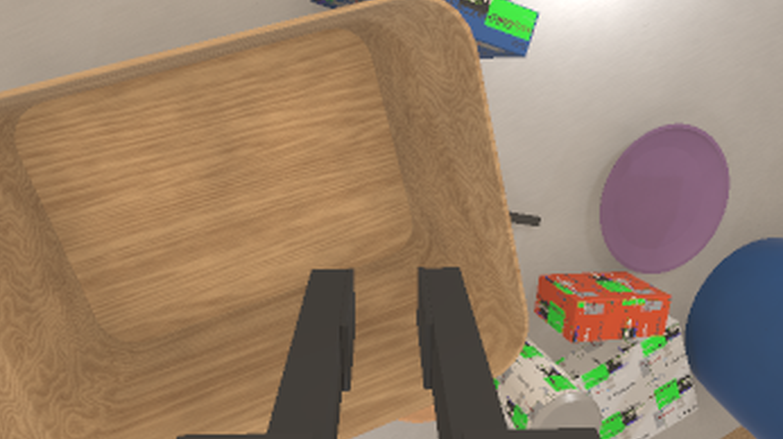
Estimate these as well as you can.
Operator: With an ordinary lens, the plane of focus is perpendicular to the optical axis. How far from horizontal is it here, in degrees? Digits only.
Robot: 22
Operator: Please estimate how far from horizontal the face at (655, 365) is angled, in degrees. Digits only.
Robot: 0
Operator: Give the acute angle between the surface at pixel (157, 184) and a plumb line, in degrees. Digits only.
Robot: 90
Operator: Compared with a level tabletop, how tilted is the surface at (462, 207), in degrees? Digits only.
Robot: 90
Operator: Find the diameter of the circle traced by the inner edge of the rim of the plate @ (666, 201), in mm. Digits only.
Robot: 146
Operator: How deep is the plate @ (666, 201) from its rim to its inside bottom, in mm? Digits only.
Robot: 9
